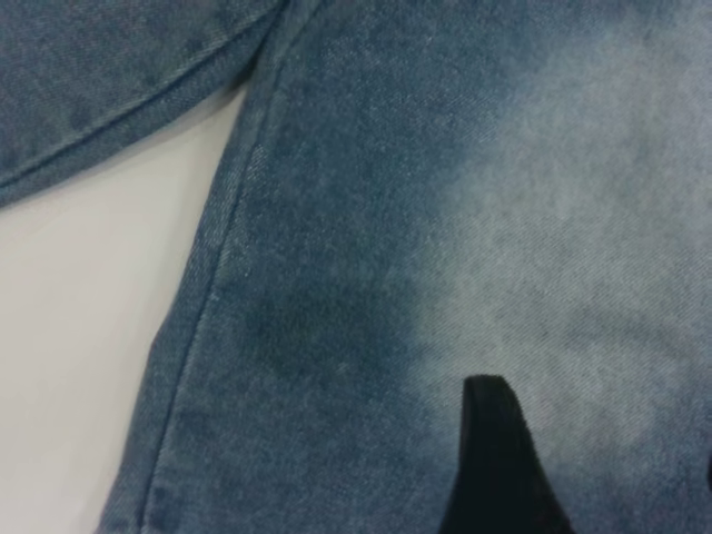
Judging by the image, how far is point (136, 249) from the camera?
227 millimetres

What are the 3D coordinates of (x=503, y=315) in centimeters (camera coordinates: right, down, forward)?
(4.5, 1.3, 21.8)

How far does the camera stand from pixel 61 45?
21.8 cm

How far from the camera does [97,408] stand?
0.731ft

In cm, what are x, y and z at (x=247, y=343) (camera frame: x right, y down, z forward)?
(-3.6, 2.1, 21.4)

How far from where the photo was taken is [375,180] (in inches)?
8.60

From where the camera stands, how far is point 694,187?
22.3 centimetres

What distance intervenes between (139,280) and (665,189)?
0.175m

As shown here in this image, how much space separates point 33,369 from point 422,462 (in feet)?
0.423

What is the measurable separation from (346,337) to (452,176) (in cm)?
6.2

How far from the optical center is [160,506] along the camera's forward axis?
0.212m

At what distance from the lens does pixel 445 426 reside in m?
0.217

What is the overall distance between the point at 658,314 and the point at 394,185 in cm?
9.4

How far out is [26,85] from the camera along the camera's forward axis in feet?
0.719

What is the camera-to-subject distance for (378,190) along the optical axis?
0.716 feet

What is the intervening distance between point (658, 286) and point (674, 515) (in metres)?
0.073

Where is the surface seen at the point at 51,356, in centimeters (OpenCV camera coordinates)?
(-10.1, 2.7, 22.4)

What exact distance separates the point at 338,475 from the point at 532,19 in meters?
0.161
